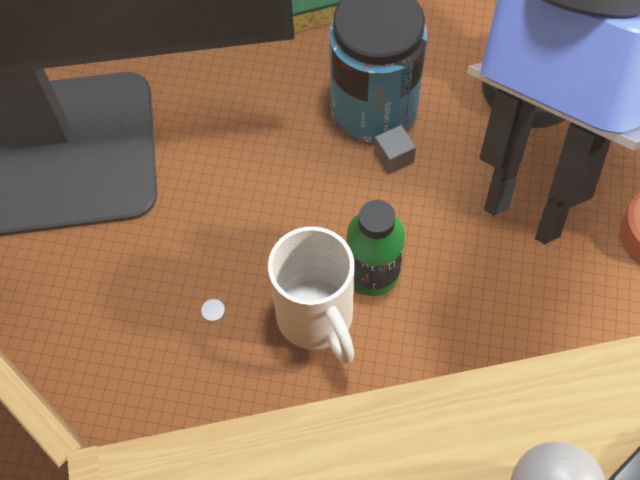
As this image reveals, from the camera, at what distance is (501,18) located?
0.547m

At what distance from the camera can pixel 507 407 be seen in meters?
0.468

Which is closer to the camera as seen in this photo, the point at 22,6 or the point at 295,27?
the point at 22,6

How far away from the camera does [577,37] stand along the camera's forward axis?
0.514 metres

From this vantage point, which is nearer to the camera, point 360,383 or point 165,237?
point 360,383

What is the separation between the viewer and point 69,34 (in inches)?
30.23

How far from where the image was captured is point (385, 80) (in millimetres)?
829

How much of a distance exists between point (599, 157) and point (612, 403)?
0.154 m

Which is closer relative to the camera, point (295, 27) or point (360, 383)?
point (360, 383)

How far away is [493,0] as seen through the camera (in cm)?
100.3

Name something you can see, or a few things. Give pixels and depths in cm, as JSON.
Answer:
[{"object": "block", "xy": [394, 149], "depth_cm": 88.7}, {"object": "jar", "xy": [376, 65], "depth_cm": 81.7}]

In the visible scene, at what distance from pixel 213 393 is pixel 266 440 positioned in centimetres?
35.7

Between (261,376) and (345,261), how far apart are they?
0.130 meters

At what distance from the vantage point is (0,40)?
2.504ft

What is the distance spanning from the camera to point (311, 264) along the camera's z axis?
0.825 metres

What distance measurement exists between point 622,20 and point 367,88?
0.360m

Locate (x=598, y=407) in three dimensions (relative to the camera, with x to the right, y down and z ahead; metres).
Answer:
(0.139, 0.083, 0.467)

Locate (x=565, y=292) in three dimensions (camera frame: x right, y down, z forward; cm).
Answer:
(22.2, 4.7, 84.8)
